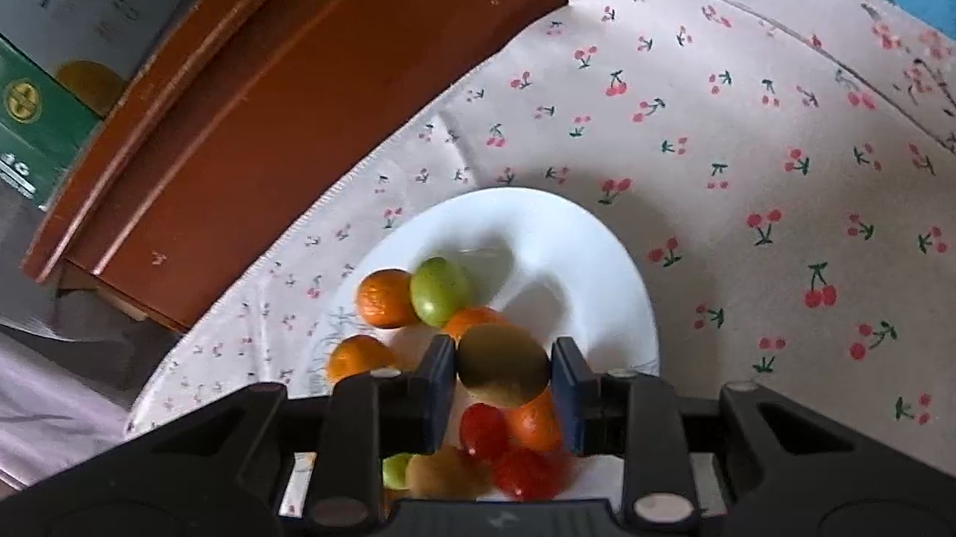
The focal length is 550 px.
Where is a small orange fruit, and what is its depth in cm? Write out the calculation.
Pixel: (382, 298)
Edges: (379, 270), (389, 328)
Size in the image = sqrt((389 - 379)^2 + (328 - 270)^2) = 59 px
True size: about 2.9 cm
Distance = focal length * true size / size in the image = 550 * 2.9 / 59 = 27.0 cm
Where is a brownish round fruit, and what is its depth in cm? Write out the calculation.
Pixel: (501, 364)
Edges: (502, 324), (502, 407)
Size in the image = 407 - 324 = 83 px
True size: about 2.2 cm
Distance = focal length * true size / size in the image = 550 * 2.2 / 83 = 14.6 cm
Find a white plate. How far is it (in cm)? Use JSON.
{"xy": [538, 258], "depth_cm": 25.0}
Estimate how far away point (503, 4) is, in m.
0.341
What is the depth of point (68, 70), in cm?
26.3
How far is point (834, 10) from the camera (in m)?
0.138
